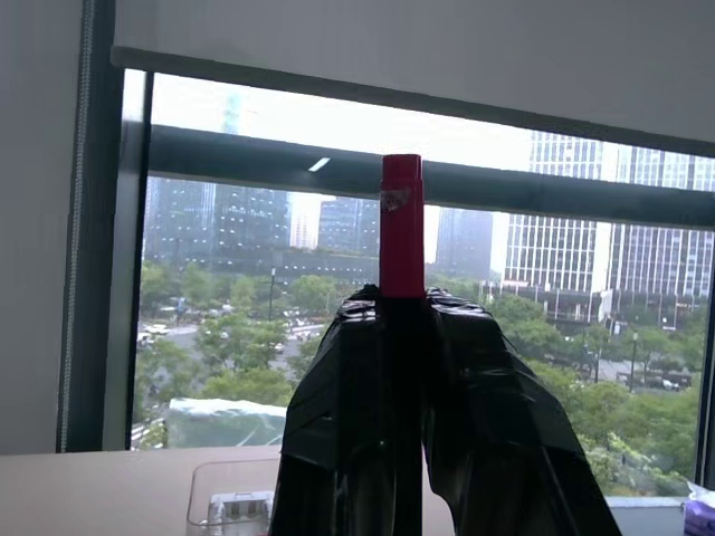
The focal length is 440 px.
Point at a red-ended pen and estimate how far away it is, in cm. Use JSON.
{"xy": [400, 225], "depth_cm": 9.1}
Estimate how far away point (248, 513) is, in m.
0.412
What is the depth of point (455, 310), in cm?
8.0
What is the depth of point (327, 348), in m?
0.072
